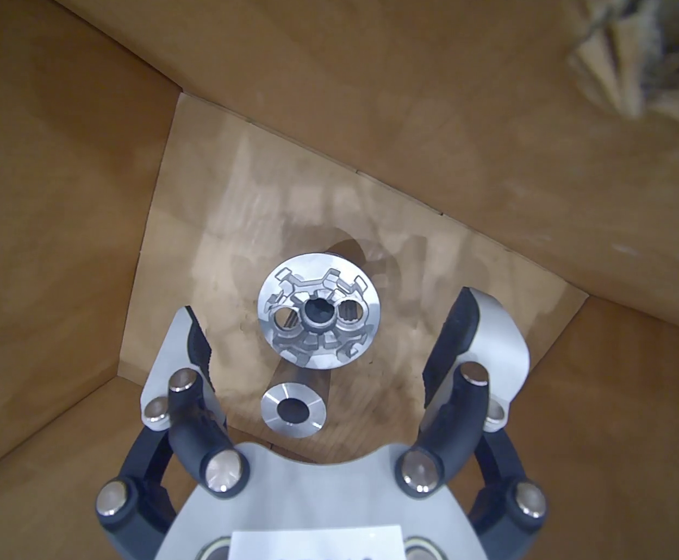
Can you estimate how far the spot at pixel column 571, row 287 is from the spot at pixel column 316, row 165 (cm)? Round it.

Approximately 19 centimeters

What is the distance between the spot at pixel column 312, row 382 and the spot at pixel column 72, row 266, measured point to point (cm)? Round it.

Approximately 14 centimeters

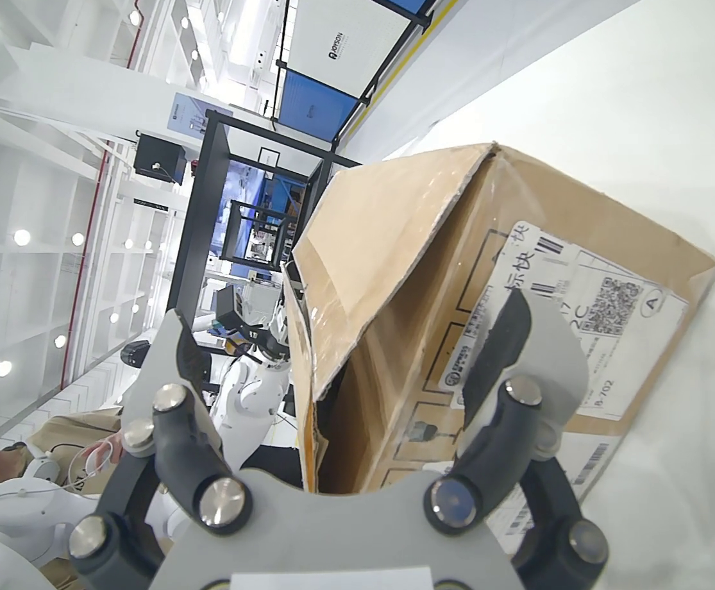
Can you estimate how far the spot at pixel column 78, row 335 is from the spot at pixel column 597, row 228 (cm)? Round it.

Approximately 693 centimeters

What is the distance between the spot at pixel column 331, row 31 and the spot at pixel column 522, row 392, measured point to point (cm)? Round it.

Approximately 351 centimeters

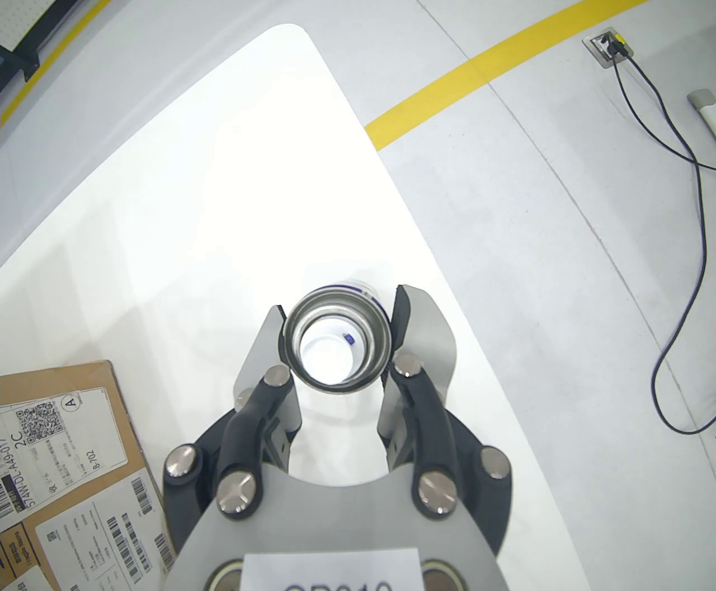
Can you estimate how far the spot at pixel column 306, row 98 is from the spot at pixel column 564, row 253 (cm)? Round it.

Approximately 77 centimeters

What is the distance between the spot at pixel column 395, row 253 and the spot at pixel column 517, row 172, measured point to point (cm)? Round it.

Approximately 75 centimeters

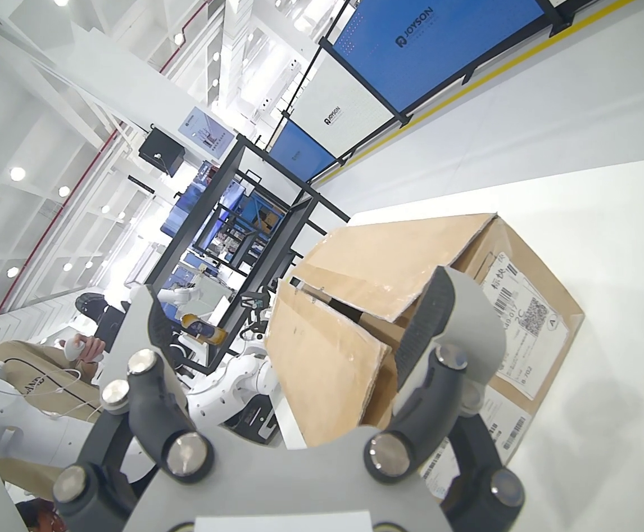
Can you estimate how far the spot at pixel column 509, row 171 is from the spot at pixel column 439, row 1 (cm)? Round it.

Approximately 140 centimeters

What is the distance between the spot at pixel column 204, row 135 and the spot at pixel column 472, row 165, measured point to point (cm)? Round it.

Approximately 331 centimeters

